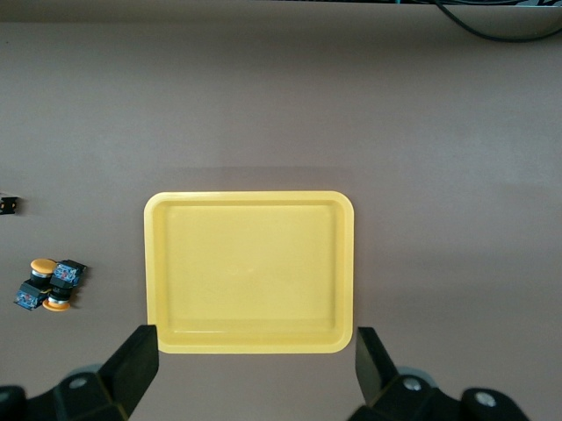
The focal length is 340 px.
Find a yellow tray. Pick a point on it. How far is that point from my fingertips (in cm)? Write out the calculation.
Where the fingertips would meet: at (260, 335), depth ≈ 16.4 cm
Yellow tray: at (250, 273), depth ≈ 57.4 cm
Ahead = object depth - fingertip depth = 57.4 - 16.4 = 41.0 cm
Right of the fingertips ≈ -4.4 cm
Down from the fingertips ≈ 4.4 cm
Total distance = √(ahead² + right² + down²) = √(41.0² + (-4.4)² + 4.4²) = 41.5 cm
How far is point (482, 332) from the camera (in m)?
0.58
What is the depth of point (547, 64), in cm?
54.9
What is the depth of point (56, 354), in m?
0.58
